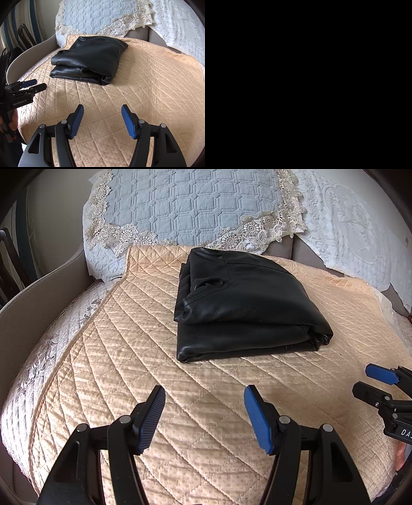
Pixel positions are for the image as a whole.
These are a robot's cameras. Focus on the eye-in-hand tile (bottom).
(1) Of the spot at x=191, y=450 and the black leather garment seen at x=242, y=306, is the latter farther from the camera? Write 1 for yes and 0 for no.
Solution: 1
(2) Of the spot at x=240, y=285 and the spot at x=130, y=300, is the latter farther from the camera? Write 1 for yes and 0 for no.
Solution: 1
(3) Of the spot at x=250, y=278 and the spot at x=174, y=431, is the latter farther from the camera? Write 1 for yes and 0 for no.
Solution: 0
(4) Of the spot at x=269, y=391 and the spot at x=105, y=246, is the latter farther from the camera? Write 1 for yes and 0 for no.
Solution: 1
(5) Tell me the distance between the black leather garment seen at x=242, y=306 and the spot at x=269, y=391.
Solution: approximately 8.9 cm
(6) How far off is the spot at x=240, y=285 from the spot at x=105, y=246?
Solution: approximately 46.8 cm
